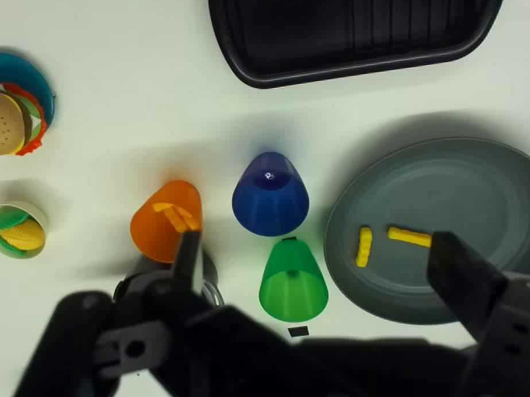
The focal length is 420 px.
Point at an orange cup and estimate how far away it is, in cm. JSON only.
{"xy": [150, 230], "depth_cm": 48.4}
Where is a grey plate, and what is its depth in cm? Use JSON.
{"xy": [442, 178], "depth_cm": 47.6}
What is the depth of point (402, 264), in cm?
53.5
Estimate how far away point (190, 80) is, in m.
0.455
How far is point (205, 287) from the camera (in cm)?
48.2
